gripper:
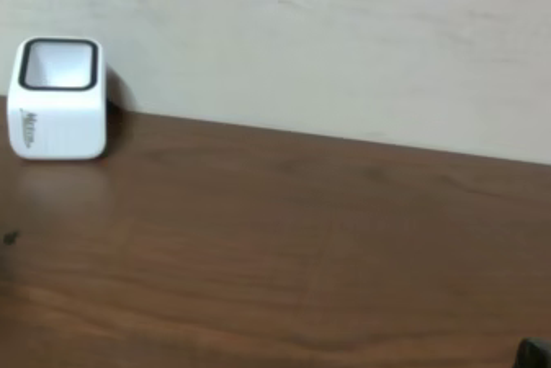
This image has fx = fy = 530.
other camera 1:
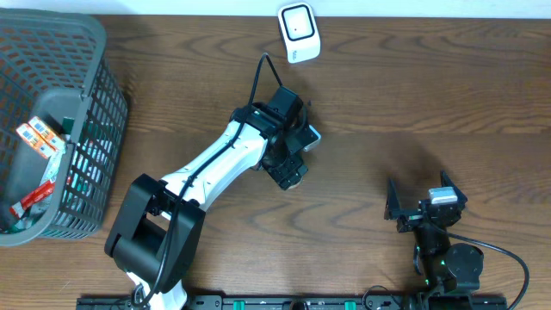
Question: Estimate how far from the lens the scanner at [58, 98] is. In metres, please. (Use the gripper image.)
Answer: 0.471 meters

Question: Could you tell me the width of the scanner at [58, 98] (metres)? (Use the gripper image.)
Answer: 0.088 meters

